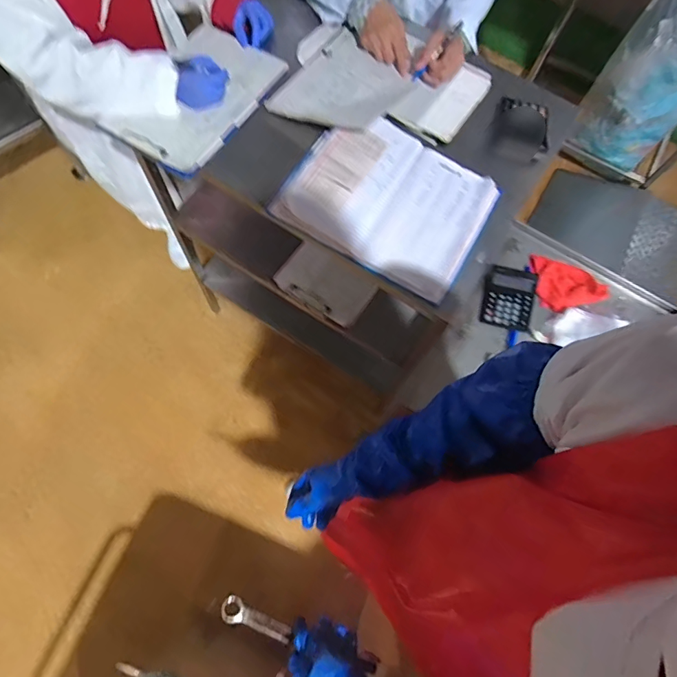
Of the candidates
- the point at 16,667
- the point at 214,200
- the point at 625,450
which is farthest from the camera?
the point at 16,667

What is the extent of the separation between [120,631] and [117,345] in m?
1.002

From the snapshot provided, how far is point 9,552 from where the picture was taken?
1.487 meters

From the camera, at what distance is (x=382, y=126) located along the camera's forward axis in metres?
0.845

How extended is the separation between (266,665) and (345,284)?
89.8cm

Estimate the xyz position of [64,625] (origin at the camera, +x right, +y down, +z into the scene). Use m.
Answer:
(-0.895, 0.937, 1.436)

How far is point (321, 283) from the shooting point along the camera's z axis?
1.129 m

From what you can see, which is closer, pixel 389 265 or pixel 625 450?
pixel 625 450

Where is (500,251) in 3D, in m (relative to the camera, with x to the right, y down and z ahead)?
(0.402, -0.216, 1.091)

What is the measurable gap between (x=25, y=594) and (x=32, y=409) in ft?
2.051

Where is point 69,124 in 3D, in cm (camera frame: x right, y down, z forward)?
(-67.6, -53.6, 110.4)

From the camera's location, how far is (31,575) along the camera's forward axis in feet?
4.819

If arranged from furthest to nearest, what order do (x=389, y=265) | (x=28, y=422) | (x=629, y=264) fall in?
(x=629, y=264) > (x=28, y=422) > (x=389, y=265)

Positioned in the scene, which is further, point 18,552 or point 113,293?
point 113,293

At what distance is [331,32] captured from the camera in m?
0.966

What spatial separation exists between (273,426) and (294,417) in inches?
3.42

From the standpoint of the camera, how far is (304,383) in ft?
5.570

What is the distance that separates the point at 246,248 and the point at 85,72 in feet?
1.760

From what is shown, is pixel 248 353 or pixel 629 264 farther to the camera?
pixel 629 264

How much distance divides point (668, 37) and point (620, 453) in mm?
2212

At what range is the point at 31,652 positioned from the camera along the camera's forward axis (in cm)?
140.7

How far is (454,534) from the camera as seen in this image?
484 mm

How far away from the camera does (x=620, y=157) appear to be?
2338 mm
